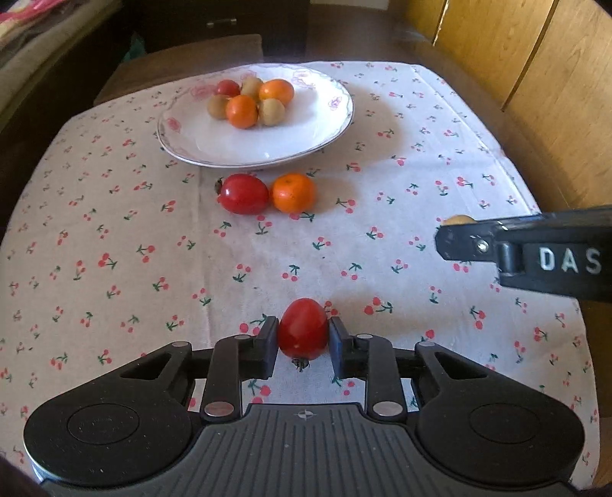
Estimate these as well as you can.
### Does the orange at (x=294, y=192) measure less than 6 cm in width? Answer yes or no.
yes

### In the image, does the white flowered plate at (x=319, y=112) appear up or down from the orange at (x=294, y=192)?
up

